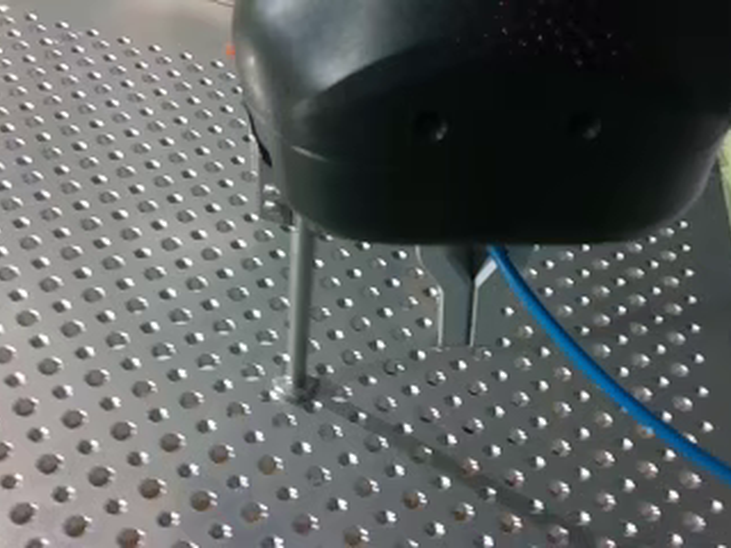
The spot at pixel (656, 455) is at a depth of 30 cm.
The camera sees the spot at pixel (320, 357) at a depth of 32 cm.
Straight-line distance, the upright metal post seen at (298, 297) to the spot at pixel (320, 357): 7 cm.
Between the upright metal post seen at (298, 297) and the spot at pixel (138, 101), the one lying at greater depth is the spot at pixel (138, 101).
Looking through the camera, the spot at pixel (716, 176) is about 44 cm away.
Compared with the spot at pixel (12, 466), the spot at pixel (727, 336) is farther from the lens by 8 cm.
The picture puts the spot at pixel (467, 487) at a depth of 29 cm.
